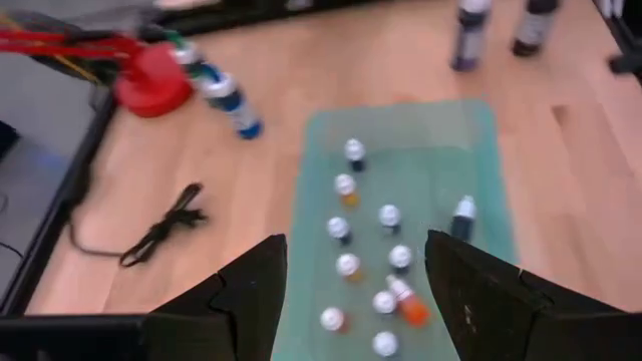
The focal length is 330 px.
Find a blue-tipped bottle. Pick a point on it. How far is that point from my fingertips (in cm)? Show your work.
Where the fingertips would meet: at (353, 240), depth ≈ 11.0 cm
Blue-tipped bottle: at (466, 54), depth ≈ 41.2 cm
Forward = object depth - fingertip depth = 41.2 - 11.0 = 30.2 cm
Right of the fingertips ≈ 17.3 cm
Down from the fingertips ≈ -18.4 cm
Straight-line distance = √(forward² + right² + down²) = √(30.2² + 17.3² + (-18.4)²) = 39.4 cm
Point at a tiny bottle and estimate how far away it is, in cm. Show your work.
Location: (415, 312)
Opposite edges: (390, 275), (423, 324)
Size in the image = √((423 - 390)² + (324 - 275)²) = 59 px
True size ≈ 5.4 cm
Depth = focal length × true size / size in the image = 330 × 5.4 / 59 = 30.2 cm
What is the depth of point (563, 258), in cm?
30.7
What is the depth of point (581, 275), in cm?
29.7
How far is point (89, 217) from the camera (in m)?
0.457
